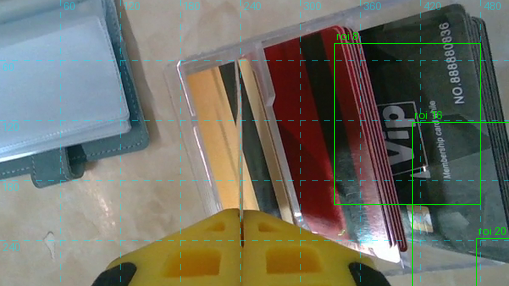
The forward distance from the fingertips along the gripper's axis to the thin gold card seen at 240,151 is five centimetres.
